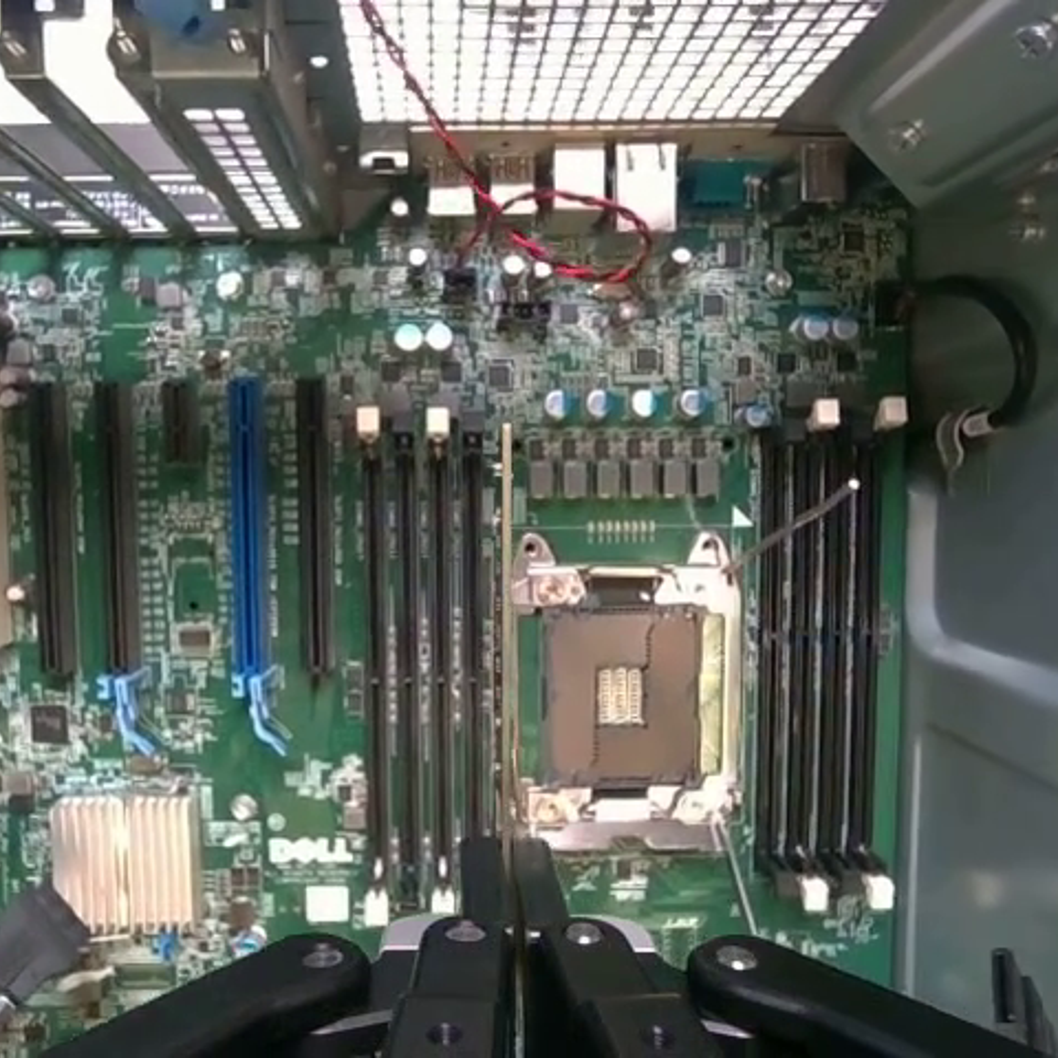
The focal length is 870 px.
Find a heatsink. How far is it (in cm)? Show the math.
Position in the image: (126, 854)
Edge pixels: (51, 867), (198, 862)
Span in the image = √((198 - 51)² + (867 - 862)²) = 147 px
Physical span ≈ 4.8 cm
Depth = focal length × physical span / span in the image = 870 × 4.8 / 147 = 28.4 cm
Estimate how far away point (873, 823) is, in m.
0.280
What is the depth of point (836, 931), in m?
0.287
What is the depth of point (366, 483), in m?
0.271
